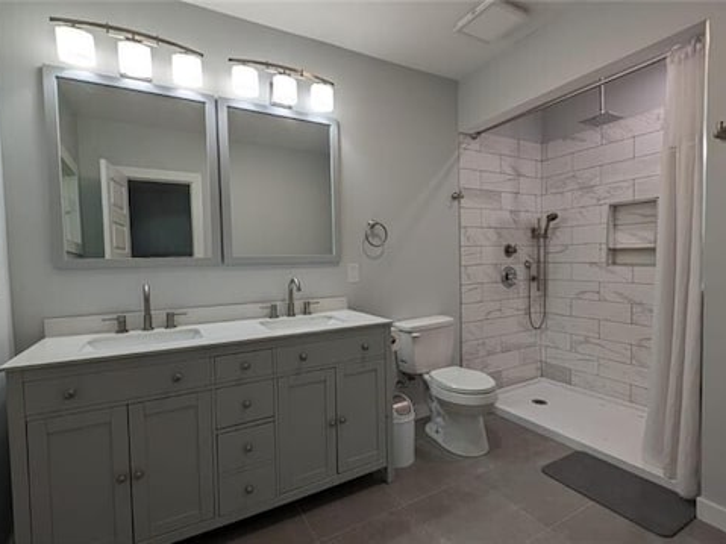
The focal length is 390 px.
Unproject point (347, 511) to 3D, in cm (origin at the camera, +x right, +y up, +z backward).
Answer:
(-7, -117, -188)

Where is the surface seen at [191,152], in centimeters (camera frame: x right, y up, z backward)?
(-91, 64, -207)

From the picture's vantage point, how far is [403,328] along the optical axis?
2561 mm

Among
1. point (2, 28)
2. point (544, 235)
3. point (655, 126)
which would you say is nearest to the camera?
point (2, 28)

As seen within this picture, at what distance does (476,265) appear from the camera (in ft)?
10.1

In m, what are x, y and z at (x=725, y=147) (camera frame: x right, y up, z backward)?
(1.54, 0.53, -1.62)

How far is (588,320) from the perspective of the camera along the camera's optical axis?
3189 millimetres

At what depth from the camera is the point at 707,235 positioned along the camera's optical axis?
168 cm

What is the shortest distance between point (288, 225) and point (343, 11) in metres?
1.21

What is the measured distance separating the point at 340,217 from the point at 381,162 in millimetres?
507

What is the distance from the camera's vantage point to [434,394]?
8.03ft

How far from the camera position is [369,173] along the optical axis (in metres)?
2.61

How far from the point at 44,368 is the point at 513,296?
308cm

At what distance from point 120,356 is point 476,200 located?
2578mm

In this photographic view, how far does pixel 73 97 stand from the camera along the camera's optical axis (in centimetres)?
184

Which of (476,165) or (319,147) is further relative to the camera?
(476,165)

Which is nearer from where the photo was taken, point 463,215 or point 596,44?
point 596,44

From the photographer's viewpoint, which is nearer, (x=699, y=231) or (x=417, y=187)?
(x=699, y=231)

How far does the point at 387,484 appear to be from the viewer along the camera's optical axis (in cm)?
209

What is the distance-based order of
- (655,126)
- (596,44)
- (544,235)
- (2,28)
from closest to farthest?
(2,28) < (596,44) < (655,126) < (544,235)

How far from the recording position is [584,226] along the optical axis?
318cm

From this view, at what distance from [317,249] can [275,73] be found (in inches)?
41.6

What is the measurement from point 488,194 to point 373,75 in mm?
1295
